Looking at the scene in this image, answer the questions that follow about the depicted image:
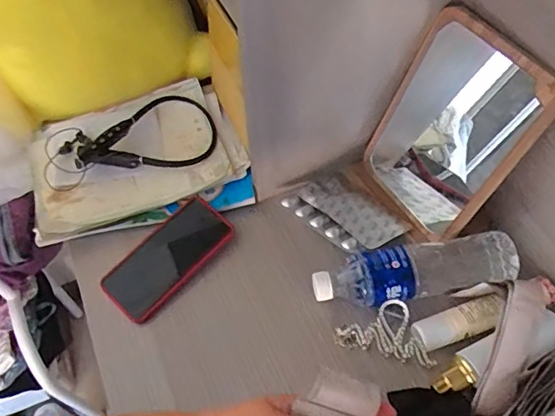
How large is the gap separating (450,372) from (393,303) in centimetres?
8.8

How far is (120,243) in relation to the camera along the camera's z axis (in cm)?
64.6

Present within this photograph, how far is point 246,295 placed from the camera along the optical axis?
0.585m

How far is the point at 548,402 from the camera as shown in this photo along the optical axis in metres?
0.483

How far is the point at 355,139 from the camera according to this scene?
0.635 meters

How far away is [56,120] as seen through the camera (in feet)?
2.290

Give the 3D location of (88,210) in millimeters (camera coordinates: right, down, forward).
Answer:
(-240, 3, 626)

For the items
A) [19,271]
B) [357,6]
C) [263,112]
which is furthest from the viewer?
[19,271]

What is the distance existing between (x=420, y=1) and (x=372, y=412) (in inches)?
15.32

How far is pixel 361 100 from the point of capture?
58.3 centimetres

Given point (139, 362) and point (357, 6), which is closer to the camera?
point (357, 6)

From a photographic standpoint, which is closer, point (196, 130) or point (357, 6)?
point (357, 6)

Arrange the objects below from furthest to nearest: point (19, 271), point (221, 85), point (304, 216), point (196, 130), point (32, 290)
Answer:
point (32, 290)
point (19, 271)
point (221, 85)
point (196, 130)
point (304, 216)

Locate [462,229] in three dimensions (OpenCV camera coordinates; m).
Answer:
(0.212, 0.024, 0.586)

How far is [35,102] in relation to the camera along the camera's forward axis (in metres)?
0.673

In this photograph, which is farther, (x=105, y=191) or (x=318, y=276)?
(x=105, y=191)

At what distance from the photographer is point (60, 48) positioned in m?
0.610

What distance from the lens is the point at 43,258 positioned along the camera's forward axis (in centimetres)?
86.4

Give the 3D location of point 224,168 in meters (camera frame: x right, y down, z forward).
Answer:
(-0.070, -0.052, 0.655)

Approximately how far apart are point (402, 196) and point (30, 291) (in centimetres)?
77.9

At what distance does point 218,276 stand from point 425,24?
359 millimetres

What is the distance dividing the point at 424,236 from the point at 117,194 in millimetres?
387

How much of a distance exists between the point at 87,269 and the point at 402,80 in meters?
0.449
